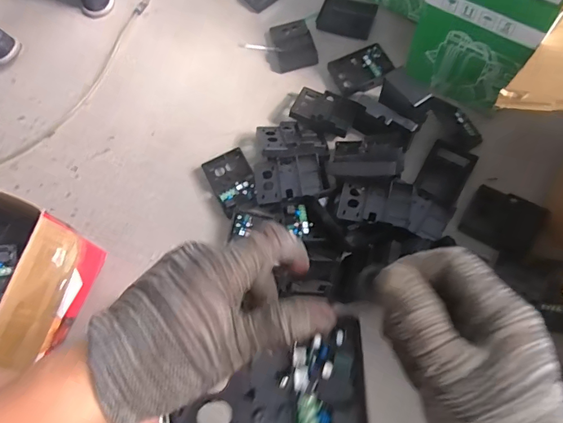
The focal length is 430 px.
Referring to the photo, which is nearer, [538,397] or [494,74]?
[538,397]

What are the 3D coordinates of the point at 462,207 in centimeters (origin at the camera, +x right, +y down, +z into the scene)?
(35.0, -0.7, 81.9)

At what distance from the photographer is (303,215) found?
2.562 ft

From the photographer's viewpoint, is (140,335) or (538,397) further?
(140,335)

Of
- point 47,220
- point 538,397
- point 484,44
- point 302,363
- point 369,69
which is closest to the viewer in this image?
point 538,397

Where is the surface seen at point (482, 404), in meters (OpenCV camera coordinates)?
(0.094, 0.090, 0.198)

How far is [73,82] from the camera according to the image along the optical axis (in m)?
0.970

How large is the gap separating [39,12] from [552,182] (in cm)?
115.6

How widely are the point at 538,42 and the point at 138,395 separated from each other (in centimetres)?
73.8

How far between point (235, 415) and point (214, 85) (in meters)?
0.793

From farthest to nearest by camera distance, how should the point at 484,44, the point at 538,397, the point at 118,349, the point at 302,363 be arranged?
the point at 484,44 > the point at 302,363 > the point at 118,349 > the point at 538,397

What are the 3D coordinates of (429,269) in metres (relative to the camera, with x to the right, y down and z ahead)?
(0.085, 0.034, 0.246)

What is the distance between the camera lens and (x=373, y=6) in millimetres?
979

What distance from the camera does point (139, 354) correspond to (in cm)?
22.4

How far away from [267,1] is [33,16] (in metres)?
0.555

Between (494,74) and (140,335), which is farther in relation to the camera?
(494,74)

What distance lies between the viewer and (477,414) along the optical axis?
198 mm

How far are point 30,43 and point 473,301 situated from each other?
1128mm

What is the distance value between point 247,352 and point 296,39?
0.835m

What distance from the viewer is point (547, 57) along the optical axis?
2.101 feet

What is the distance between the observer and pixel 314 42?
93.0 centimetres

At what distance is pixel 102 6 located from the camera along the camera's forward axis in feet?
3.357

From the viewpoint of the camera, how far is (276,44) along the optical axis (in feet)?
3.121
